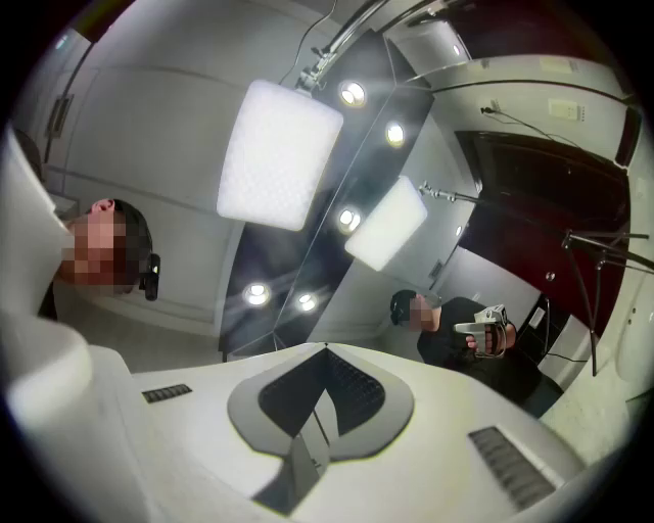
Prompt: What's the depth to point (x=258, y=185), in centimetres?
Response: approximately 41.9 centimetres

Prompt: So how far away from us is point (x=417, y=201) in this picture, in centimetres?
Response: approximately 65.8 centimetres

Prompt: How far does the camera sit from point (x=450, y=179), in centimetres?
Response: approximately 109.4 centimetres

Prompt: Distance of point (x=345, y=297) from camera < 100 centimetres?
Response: no

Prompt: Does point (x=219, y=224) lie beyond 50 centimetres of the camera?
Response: yes

